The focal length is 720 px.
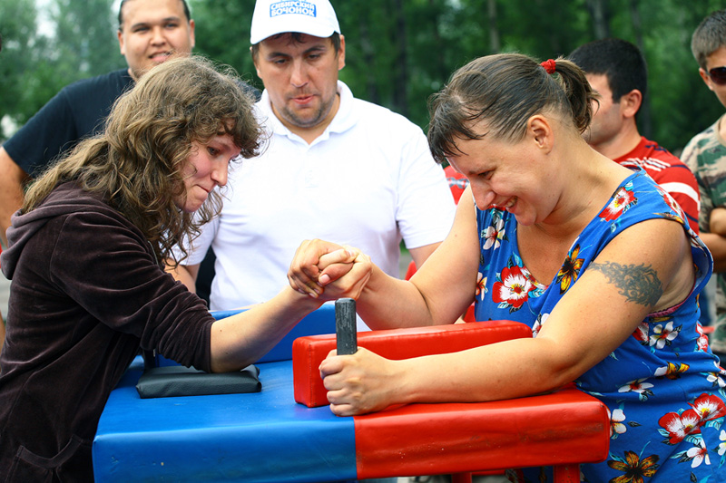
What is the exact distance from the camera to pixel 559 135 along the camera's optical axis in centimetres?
198

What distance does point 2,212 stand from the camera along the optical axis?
142 inches

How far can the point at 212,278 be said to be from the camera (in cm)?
369

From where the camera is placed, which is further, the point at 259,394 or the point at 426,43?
the point at 426,43

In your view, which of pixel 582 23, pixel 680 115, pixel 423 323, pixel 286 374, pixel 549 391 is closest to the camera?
pixel 549 391

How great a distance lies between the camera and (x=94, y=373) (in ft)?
5.86

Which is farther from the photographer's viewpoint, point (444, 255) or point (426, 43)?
point (426, 43)

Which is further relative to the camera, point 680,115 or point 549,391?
point 680,115

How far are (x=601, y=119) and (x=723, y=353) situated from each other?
1.32m

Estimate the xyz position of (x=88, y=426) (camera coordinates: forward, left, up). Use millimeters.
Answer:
(1755, 672, -453)

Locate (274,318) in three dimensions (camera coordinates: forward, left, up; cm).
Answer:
(193, 24, -21)

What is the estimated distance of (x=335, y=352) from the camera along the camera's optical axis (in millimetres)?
1622

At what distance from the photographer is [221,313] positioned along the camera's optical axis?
2281mm

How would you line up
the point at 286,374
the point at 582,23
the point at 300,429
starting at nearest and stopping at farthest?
the point at 300,429 < the point at 286,374 < the point at 582,23

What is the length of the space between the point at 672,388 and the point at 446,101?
3.18 feet

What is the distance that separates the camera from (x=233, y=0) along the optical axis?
25812 millimetres

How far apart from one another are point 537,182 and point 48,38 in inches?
2341

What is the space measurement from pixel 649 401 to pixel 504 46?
26093 mm

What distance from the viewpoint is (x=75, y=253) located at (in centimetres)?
173

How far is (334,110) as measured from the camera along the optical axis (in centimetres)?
334

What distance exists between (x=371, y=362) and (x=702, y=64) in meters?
3.15

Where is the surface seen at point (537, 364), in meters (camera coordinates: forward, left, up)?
(1.65, -0.40, -0.28)

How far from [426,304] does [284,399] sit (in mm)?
848
